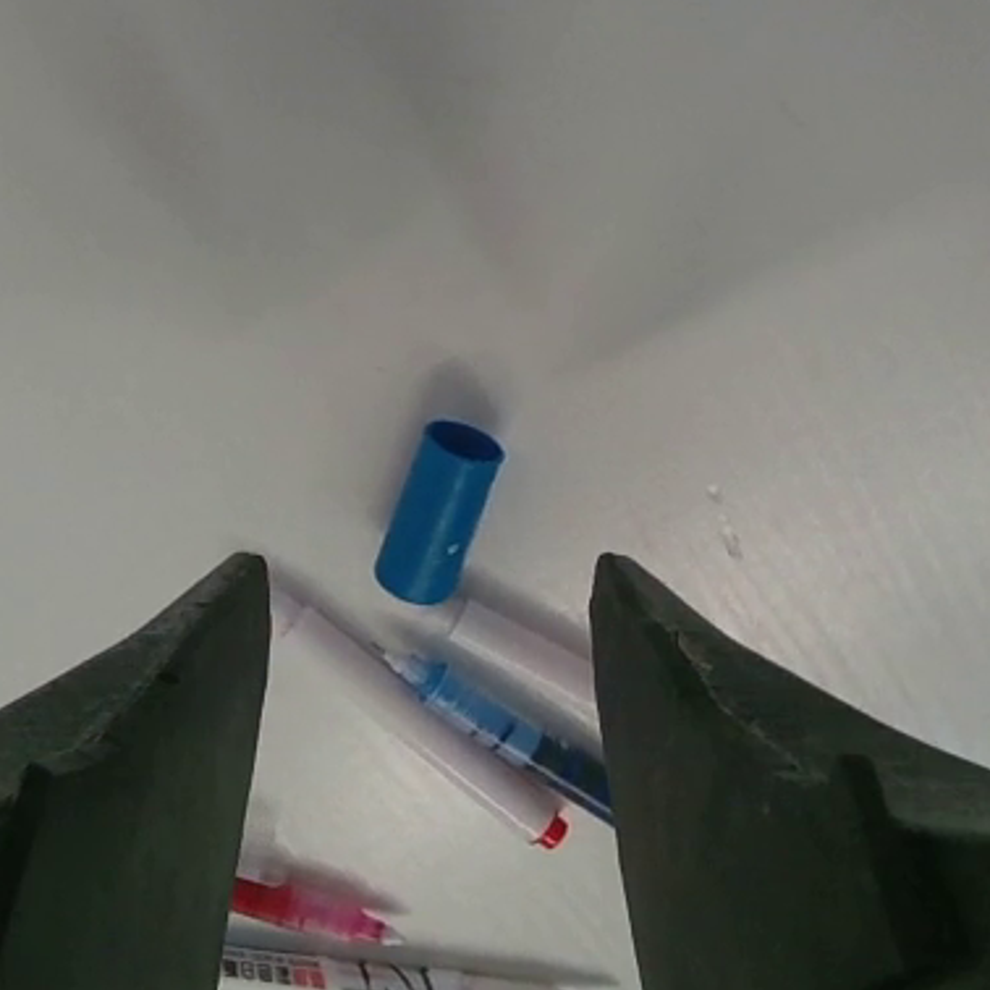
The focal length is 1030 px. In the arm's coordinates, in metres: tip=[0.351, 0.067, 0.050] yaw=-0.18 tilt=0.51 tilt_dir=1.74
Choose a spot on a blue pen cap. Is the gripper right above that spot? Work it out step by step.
Blue pen cap: at (459, 462)
Where the gripper would land: (459, 481)
Error right in the picture: about 0.000 m
Error up in the picture: about 0.004 m
Picture right, in the arm's axes = (cos(yaw), sin(yaw)) = (cos(-0.18), sin(-0.18)) = (0.984, -0.179)
Picture up, in the arm's axes = (-sin(yaw), cos(yaw)) = (0.179, 0.984)
Move = error right * picture right + error up * picture up = 0.000 * (0.984, -0.179) + 0.004 * (0.179, 0.984) = (0.001, 0.004) m
Target = tip + move = (0.351, 0.067) + (0.001, 0.004) = (0.352, 0.071) m
Length of the move = sqrt(0.001^2 + 0.004^2) = 0.004 m
Lined up (within 0.02 m)? 0.004 < 0.02, so yes
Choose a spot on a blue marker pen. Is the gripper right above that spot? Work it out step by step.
Blue marker pen: at (564, 766)
Where the gripper would land: (459, 481)
Error right in the picture: about 0.022 m
Error up in the picture: about -0.063 m
Picture right, in the arm's axes = (cos(yaw), sin(yaw)) = (cos(-0.18), sin(-0.18)) = (0.984, -0.179)
Picture up, in the arm's axes = (-sin(yaw), cos(yaw)) = (0.179, 0.984)
Move = error right * picture right + error up * picture up = 0.022 * (0.984, -0.179) + (-0.063) * (0.179, 0.984) = (0.010, -0.066) m
Target = tip + move = (0.351, 0.067) + (0.010, -0.066) = (0.361, 0.001) m
Length of the move = sqrt(0.010^2 + (-0.066)^2) = 0.067 m
Lined up (within 0.02 m)? 0.067 >= 0.02, so no
